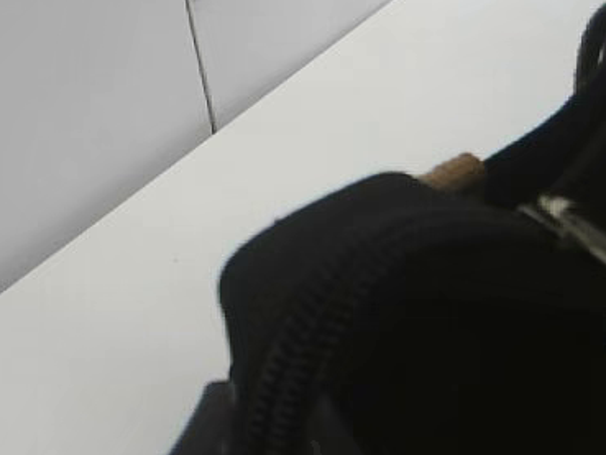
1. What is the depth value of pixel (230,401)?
That's 10.8 centimetres.
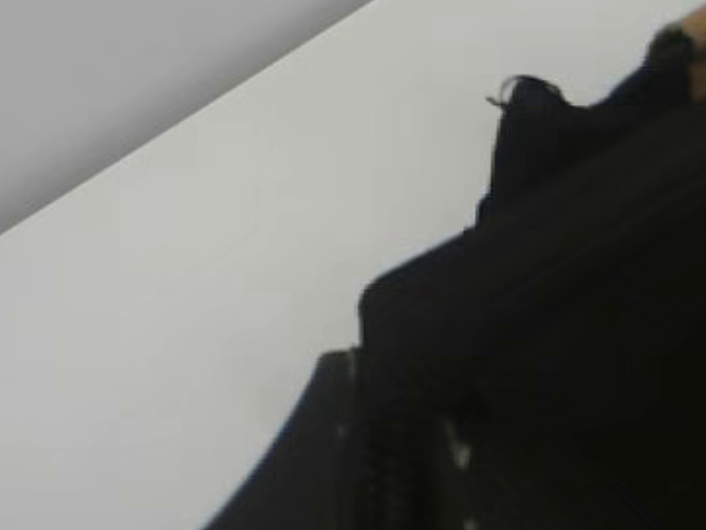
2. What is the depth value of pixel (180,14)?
That's 46.4 centimetres.
